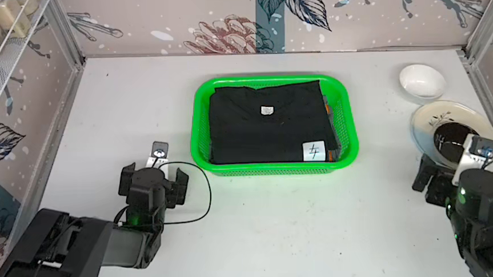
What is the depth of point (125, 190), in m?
0.87
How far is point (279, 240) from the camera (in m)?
0.89
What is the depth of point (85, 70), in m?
1.21
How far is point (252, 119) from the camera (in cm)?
101.4
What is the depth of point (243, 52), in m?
1.27
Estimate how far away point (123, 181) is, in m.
0.86
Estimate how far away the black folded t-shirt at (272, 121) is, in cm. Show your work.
Opposite edges: (208, 121), (335, 121)
True size ≈ 31.0 cm
Size in the image = 335 - 208 = 127 px
Focal length ≈ 420 px
Depth = focal length × true size / size in the image = 420 × 31.0 / 127 = 102.5 cm
